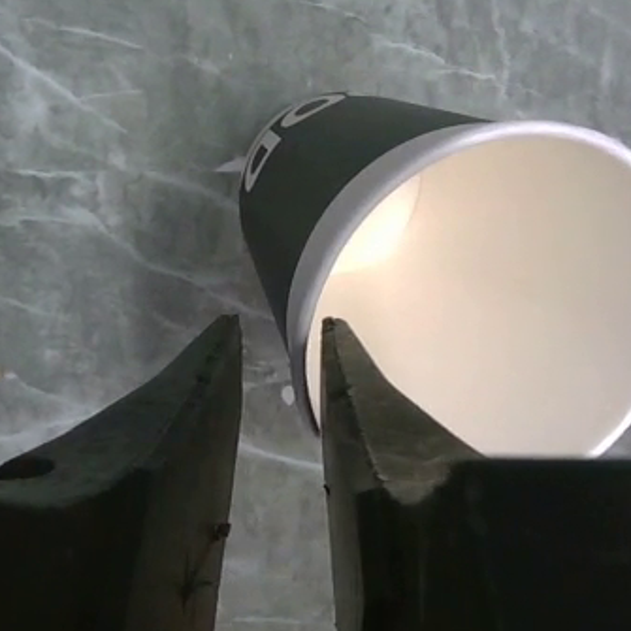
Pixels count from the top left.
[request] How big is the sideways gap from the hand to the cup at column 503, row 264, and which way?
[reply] 6 cm right
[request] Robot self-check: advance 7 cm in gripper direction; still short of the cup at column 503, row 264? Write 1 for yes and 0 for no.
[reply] 0
